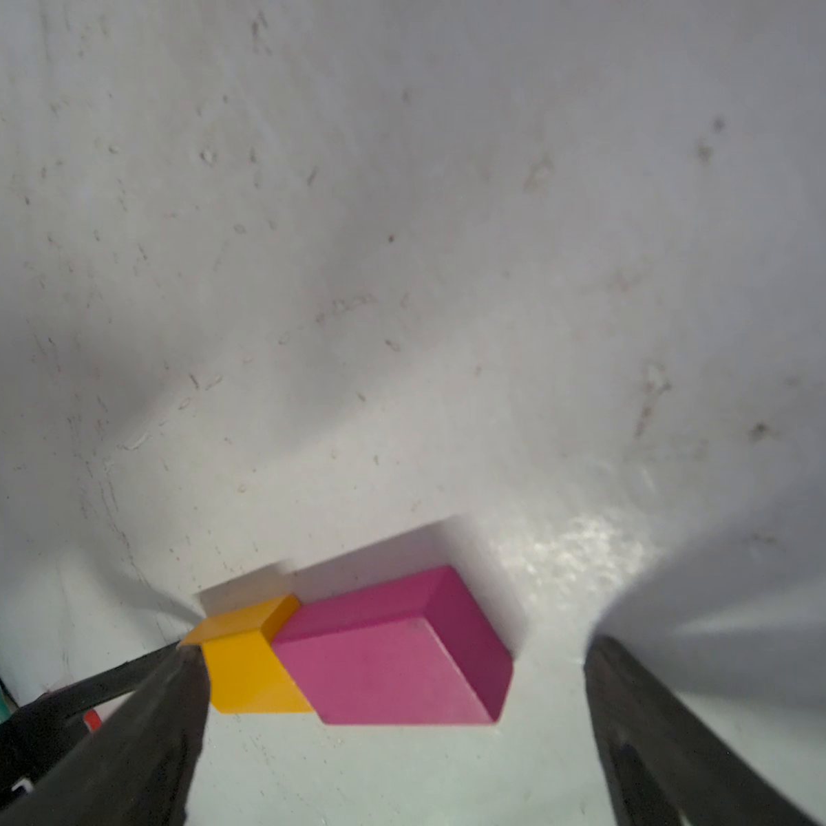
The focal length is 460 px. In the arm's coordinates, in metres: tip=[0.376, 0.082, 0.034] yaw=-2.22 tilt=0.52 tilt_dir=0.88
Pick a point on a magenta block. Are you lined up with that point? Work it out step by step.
Magenta block: pixel (394, 655)
Going straight down, the gripper lands at: (410, 642)
Error right in the image: about -0.004 m
Error up in the image: about -0.007 m
Image right, in the arm's axes = (cos(yaw), sin(yaw)) = (cos(-2.22), sin(-2.22)) = (-0.605, -0.797)
Image up, in the arm's axes = (-sin(yaw), cos(yaw)) = (0.797, -0.605)
Move = error right * image right + error up * image up = -0.004 * (-0.605, -0.797) + (-0.007) * (0.797, -0.605) = (-0.003, 0.007) m
New position = tip + move = (0.376, 0.082) + (-0.003, 0.007) = (0.373, 0.089) m
Length of the move = sqrt((-0.003)^2 + 0.007^2) = 0.008 m
Lined up (within 0.02 m)? 0.008 < 0.02, so yes
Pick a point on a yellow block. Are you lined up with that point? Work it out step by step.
Yellow block: pixel (251, 681)
Going straight down, the gripper lands at: (410, 642)
Error right in the image: about -0.053 m
Error up in the image: about -0.048 m
Image right, in the arm's axes = (cos(yaw), sin(yaw)) = (cos(-2.22), sin(-2.22)) = (-0.605, -0.797)
Image up, in the arm's axes = (-sin(yaw), cos(yaw)) = (0.797, -0.605)
Move = error right * image right + error up * image up = -0.053 * (-0.605, -0.797) + (-0.048) * (0.797, -0.605) = (-0.006, 0.071) m
New position = tip + move = (0.376, 0.082) + (-0.006, 0.071) = (0.370, 0.153) m
Length of the move = sqrt((-0.006)^2 + 0.071^2) = 0.071 m
Lined up (within 0.02 m)? 0.071 >= 0.02, so no
